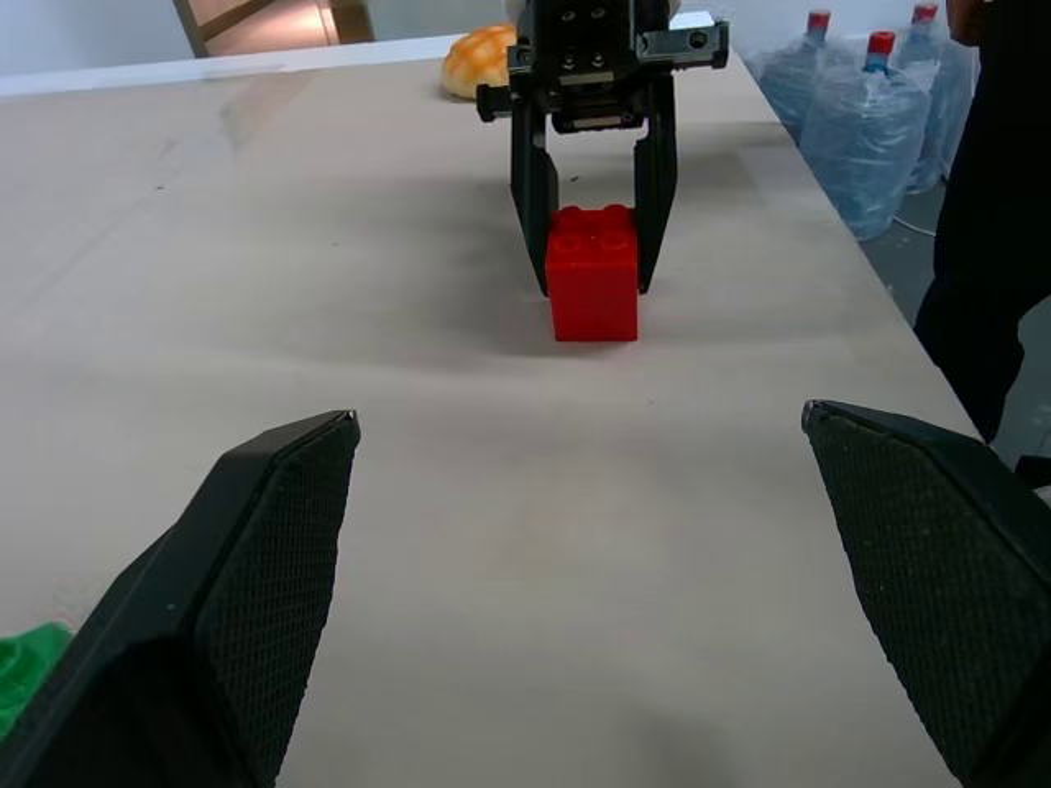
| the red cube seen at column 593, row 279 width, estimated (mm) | 31 |
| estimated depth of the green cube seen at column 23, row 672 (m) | 0.125 |
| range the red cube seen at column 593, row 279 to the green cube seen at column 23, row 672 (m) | 0.181 |
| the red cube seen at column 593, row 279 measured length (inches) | 1.9 |
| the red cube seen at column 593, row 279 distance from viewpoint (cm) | 22.0 |
